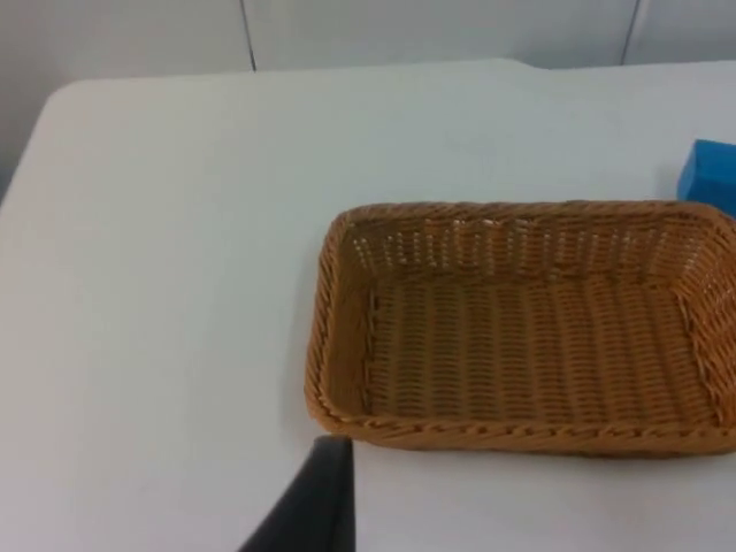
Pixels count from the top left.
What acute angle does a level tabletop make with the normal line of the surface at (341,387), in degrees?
19°
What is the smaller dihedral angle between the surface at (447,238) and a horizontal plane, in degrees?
71°
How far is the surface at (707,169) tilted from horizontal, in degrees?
2°
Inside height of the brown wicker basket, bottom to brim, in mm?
54 millimetres
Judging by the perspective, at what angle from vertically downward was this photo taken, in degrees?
41°
